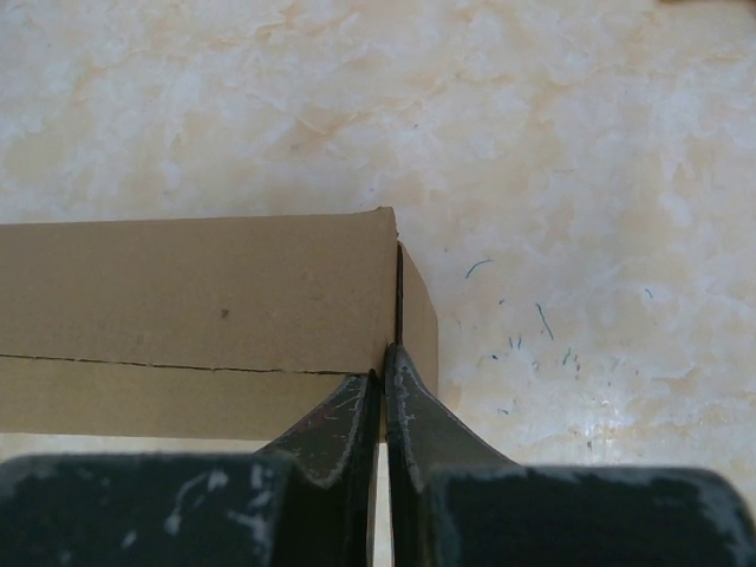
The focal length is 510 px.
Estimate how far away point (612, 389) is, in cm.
31.2
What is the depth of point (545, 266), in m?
0.328
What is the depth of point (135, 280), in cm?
15.4
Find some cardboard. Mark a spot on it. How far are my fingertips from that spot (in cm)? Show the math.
Where the fingertips would meet: at (383, 357), depth ≈ 14.9 cm
Cardboard: at (144, 327), depth ≈ 14.3 cm
Forward = object depth - fingertip depth = 14.3 - 14.9 = -0.6 cm
Right of the fingertips ≈ -6.7 cm
Down from the fingertips ≈ -0.9 cm
Total distance = sqrt(forward^2 + right^2 + down^2) = sqrt((-0.6)^2 + (-6.7)^2 + (-0.9)^2) = 6.8 cm
